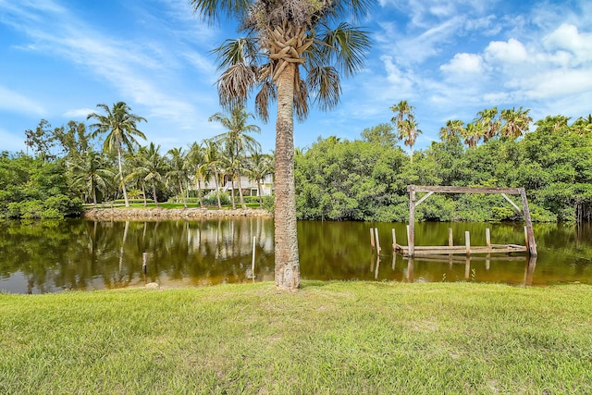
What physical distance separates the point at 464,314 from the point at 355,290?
268 cm

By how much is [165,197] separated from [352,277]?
6033 centimetres

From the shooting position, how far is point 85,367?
338cm

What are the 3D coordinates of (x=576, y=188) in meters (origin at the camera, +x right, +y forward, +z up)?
(28.54, 30.66, 0.94)

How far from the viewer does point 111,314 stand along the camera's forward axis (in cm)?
518

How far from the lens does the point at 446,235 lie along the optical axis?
2522 centimetres

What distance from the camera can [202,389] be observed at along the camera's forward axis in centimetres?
298

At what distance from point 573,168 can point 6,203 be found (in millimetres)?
64922

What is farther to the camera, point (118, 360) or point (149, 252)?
point (149, 252)

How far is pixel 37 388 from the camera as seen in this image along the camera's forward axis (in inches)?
118

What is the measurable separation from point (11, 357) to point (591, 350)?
711 centimetres

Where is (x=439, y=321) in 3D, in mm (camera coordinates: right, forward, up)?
(2324, 4871, -2002)

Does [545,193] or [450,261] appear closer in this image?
[450,261]

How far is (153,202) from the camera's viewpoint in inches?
2488

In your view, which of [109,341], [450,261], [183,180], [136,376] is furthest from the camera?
[183,180]

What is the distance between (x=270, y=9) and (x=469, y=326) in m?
7.46

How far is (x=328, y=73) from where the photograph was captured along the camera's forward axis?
27.5ft

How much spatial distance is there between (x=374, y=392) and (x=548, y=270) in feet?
51.0

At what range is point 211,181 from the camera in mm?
62969

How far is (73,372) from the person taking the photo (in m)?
3.27

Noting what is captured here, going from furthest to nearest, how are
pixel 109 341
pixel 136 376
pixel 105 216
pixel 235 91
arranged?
pixel 105 216
pixel 235 91
pixel 109 341
pixel 136 376

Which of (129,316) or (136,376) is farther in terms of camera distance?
(129,316)

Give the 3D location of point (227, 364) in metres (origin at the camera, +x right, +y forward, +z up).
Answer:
(-0.80, 3.48, -1.92)
